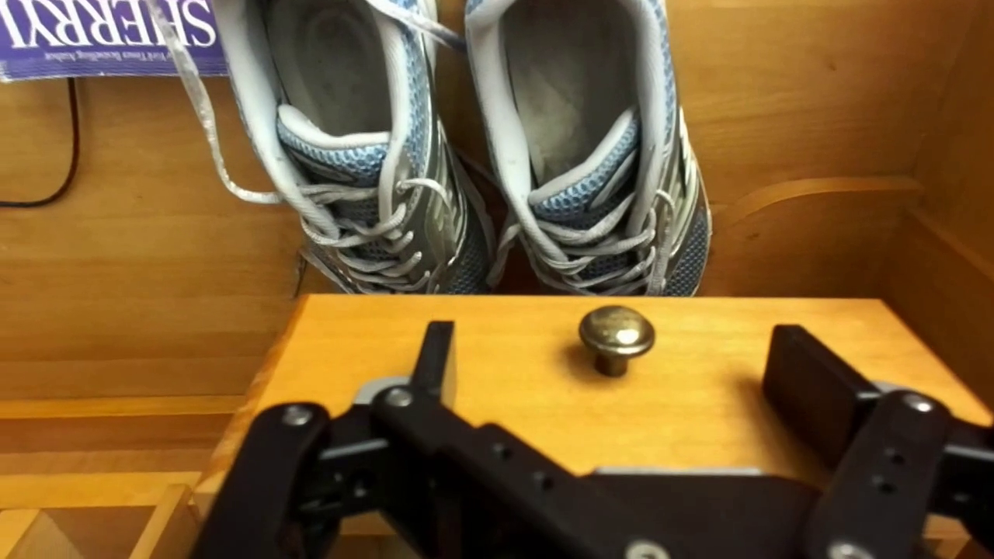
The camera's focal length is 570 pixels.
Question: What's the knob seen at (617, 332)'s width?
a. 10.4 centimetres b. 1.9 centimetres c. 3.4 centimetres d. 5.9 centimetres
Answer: b

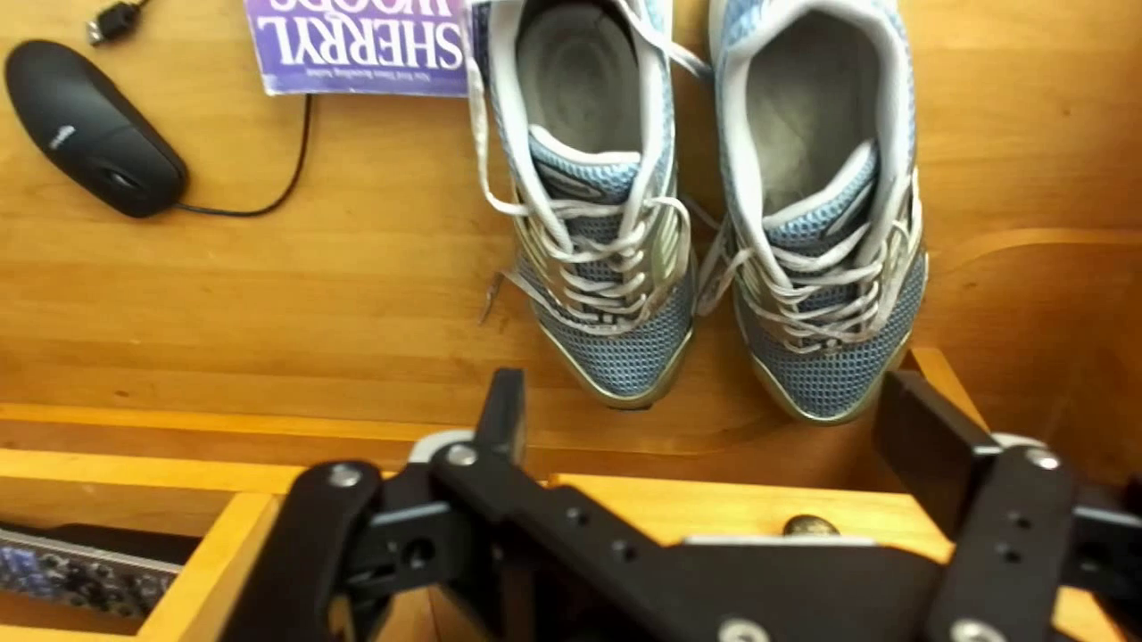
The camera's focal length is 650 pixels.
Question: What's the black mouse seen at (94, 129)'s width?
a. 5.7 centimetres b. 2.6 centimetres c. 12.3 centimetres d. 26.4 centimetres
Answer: a

